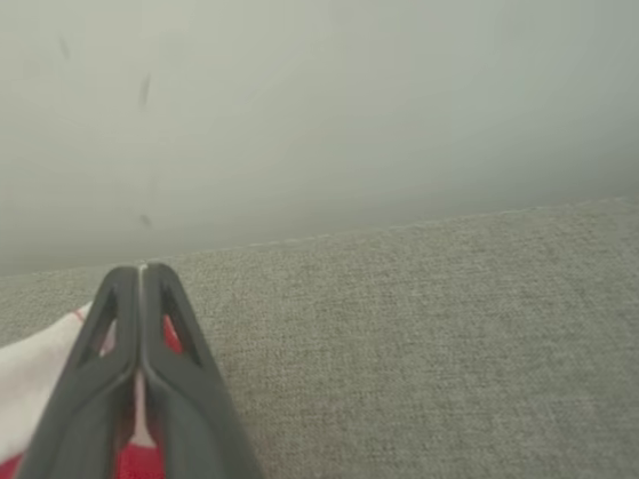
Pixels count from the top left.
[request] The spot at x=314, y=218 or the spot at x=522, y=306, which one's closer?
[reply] spot at x=522, y=306
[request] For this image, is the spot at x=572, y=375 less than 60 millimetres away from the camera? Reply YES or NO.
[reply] NO
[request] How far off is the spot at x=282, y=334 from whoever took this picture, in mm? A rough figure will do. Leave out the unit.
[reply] 165
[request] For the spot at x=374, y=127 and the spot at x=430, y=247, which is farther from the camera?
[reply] spot at x=374, y=127
